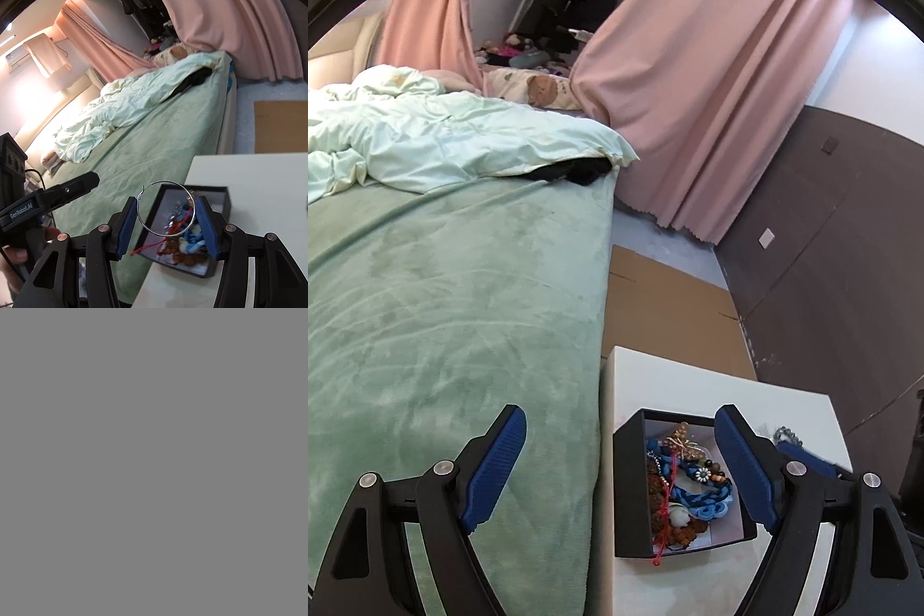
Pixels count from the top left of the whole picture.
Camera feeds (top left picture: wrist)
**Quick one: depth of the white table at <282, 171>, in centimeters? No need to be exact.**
17 cm.

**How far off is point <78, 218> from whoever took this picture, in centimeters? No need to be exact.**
40 cm.

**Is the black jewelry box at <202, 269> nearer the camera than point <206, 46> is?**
Yes.

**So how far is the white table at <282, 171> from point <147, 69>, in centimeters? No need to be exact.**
170 cm.

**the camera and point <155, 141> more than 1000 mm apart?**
No.

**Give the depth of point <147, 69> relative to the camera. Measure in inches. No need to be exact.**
59 in.

